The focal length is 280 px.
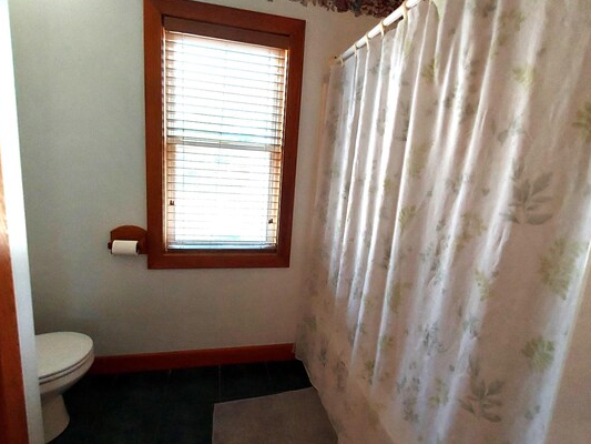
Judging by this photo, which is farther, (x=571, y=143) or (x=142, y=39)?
(x=142, y=39)

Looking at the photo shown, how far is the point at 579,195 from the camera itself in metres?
0.58

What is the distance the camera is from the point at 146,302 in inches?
67.2

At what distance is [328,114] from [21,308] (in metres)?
1.60

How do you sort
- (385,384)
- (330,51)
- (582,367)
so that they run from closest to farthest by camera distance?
(582,367)
(385,384)
(330,51)

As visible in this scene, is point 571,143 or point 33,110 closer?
point 571,143

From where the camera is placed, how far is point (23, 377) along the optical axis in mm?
737

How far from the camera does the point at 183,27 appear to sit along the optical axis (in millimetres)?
1451

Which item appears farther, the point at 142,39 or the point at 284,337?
the point at 284,337

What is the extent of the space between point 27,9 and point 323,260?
1.98 meters

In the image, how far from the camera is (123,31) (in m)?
1.39

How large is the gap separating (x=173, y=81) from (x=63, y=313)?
1487 mm

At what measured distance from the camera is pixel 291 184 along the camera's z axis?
5.82ft

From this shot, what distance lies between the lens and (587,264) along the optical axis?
0.56m

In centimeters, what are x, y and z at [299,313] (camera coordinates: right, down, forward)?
(2, 64, 200)

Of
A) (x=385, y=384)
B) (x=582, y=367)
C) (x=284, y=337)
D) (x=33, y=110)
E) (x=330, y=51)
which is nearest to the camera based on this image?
(x=582, y=367)

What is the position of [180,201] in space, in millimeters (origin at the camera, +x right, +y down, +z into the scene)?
(-691, -122, 1640)

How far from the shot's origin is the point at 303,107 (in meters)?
1.72

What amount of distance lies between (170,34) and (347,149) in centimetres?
113

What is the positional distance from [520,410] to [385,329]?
0.46 meters

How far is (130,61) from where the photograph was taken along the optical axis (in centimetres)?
142

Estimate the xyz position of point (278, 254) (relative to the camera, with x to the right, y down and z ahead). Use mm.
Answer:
(-117, 215, 1863)

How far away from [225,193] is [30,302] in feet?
3.46
